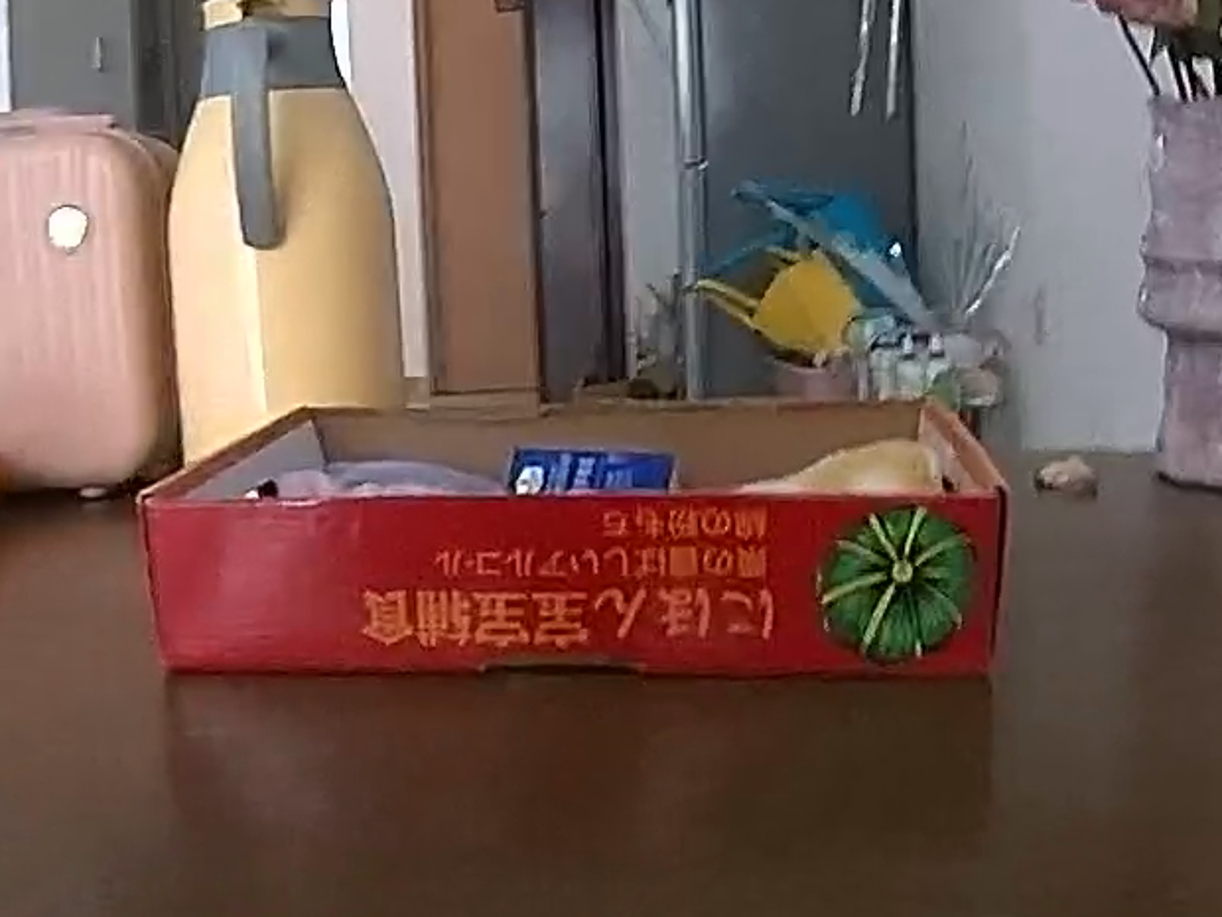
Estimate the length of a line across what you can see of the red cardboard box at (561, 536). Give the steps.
True span ≈ 33.5 cm
Edge pixels: (142, 533), (1003, 541)
Apparent span = sqrt((1003 - 142)^2 + (541 - 533)^2) = 861 px
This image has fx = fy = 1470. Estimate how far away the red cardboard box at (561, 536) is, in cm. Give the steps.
Depth = focal length * true span / apparent span = 1470 * 33.5 / 861 = 57.2 cm
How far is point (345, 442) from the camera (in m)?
0.790
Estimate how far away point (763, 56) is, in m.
3.256
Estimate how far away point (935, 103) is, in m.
3.029
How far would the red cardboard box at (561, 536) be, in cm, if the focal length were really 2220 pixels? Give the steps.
Depth = focal length * true span / apparent span = 2220 * 33.5 / 861 = 86.4 cm
